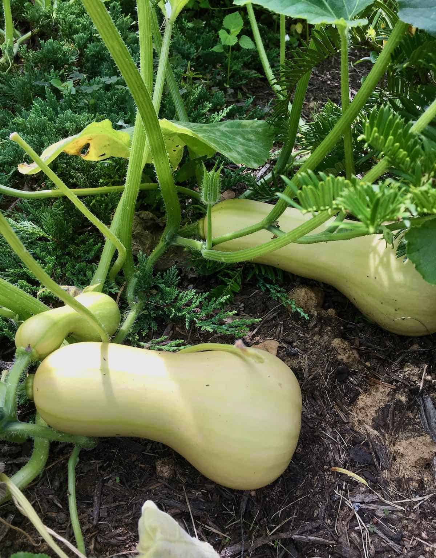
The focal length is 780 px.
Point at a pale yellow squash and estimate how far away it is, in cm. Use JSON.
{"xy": [178, 405], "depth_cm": 72.1}
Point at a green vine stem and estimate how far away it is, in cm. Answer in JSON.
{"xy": [333, 134], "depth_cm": 71.9}
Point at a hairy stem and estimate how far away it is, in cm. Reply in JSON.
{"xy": [346, 99], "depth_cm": 69.9}
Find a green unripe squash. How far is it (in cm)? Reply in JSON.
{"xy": [67, 324], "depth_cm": 74.6}
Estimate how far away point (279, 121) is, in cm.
85.4
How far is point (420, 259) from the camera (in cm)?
64.6
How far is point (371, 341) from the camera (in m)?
0.847
